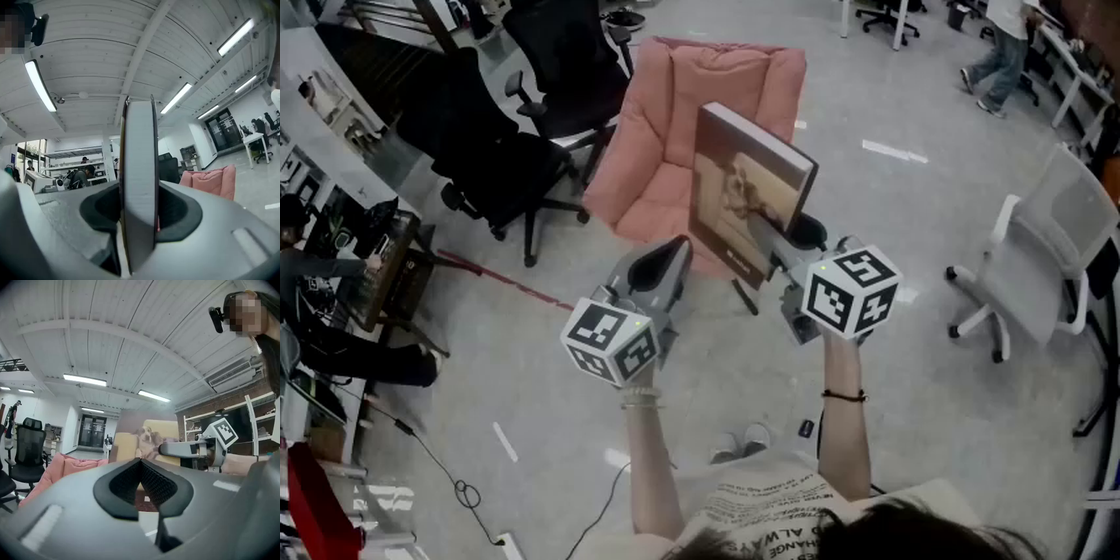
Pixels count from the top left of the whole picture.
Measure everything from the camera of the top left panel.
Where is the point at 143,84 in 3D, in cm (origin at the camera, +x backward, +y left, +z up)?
(-190.5, -8.6, 144.0)

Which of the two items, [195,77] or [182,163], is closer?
[195,77]

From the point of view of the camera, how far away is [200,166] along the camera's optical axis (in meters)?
3.248

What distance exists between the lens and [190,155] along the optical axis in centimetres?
370.1

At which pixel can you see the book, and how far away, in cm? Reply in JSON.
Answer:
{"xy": [138, 165], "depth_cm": 8.8}

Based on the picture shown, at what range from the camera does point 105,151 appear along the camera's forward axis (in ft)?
9.313

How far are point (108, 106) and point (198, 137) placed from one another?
4444mm

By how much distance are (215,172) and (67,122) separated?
3808 millimetres

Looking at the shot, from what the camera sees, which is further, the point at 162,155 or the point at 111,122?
the point at 111,122

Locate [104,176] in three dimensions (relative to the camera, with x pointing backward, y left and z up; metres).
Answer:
(-2.108, 1.011, -1.019)

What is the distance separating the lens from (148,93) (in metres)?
2.250

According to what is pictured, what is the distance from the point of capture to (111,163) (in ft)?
9.038

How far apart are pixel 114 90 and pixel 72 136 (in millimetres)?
2343

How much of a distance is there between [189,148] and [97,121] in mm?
4324

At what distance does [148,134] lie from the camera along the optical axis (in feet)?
0.316

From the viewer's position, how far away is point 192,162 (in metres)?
3.372

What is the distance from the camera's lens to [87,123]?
9.192 feet

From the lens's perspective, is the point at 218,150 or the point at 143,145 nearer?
the point at 143,145
